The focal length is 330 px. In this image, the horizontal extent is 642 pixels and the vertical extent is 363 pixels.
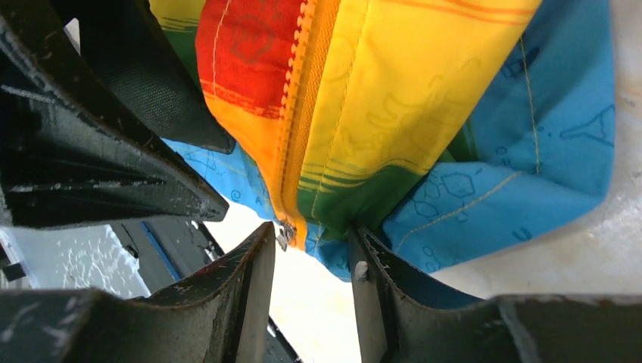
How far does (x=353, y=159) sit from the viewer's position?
10.0 centimetres

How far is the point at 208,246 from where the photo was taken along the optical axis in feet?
0.776

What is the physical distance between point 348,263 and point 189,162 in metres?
0.133

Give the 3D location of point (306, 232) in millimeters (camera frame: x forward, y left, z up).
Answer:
(137, 6, -20)

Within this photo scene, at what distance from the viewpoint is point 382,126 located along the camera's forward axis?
9.3cm

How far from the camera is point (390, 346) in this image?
2.57 inches

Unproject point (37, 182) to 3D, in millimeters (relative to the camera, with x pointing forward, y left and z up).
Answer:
(115, 101, 0)

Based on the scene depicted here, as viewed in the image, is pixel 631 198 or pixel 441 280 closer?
pixel 631 198

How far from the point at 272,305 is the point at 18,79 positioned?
0.565 ft

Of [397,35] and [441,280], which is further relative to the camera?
[441,280]

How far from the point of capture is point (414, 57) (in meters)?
0.081

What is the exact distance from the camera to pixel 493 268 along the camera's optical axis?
0.419 feet

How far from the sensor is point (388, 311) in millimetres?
67

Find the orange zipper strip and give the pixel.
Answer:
(299, 113)

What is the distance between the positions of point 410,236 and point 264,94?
80 mm

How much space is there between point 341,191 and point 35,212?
12.0 centimetres

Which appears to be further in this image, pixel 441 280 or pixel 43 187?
pixel 441 280

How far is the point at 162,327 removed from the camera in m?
0.044
